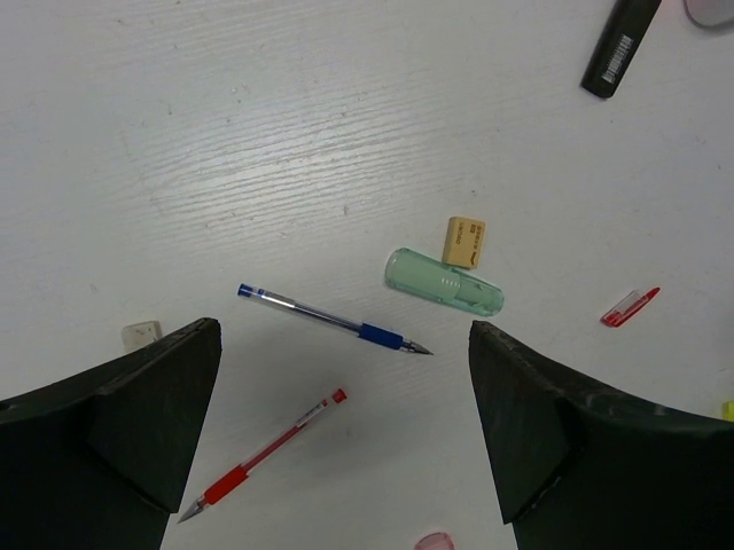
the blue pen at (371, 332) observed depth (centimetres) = 30.3
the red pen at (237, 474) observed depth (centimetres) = 29.8
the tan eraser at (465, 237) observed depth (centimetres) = 30.2
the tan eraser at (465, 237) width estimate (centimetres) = 2.3
